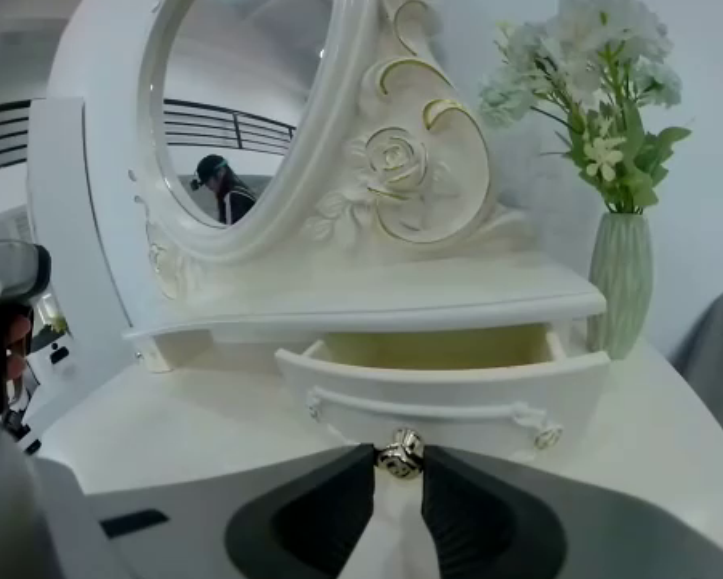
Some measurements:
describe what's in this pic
A gripper holds the shiny knob of an open drawer on a white vanity with an ornate carved mirror, with a vase of white flowers to the right.

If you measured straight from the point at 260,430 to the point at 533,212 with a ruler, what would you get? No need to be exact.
0.32 meters

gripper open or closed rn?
Partly closed, around a knob

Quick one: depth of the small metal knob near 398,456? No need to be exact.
0.09 meters

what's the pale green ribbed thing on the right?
A vase

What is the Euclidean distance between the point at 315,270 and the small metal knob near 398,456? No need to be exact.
0.24 meters

